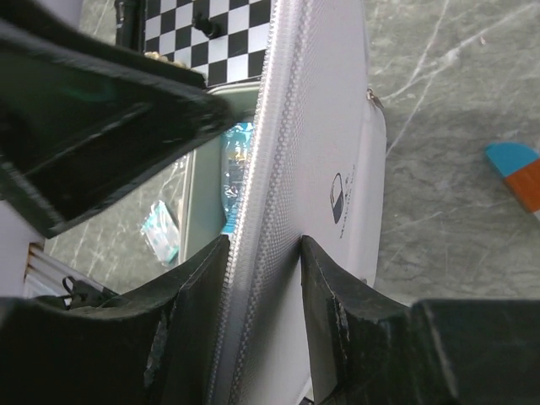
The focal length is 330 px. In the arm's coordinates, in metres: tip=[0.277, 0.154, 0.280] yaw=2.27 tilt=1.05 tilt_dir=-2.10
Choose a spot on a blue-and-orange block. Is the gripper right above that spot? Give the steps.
Blue-and-orange block: at (516, 160)
Spot straight below the gripper: (333, 237)
Gap right in the picture ≈ 0.118 m
Gap up in the picture ≈ 0.066 m
Picture right, in the arm's axes = (cos(yaw), sin(yaw)) = (cos(2.27), sin(2.27)) = (-0.644, 0.765)
Picture up, in the arm's axes = (-sin(yaw), cos(yaw)) = (-0.765, -0.644)
Move = gap right × picture right + gap up × picture up = 0.118 × (-0.644, 0.765) + 0.066 × (-0.765, -0.644) = (-0.126, 0.048) m
Target = tip + move = (0.277, 0.154) + (-0.126, 0.048) = (0.151, 0.202) m
Distance to move = √((-0.126)² + 0.048²) = 0.135 m
Lined up (within 0.02 m)? 0.135 ≥ 0.02, so no
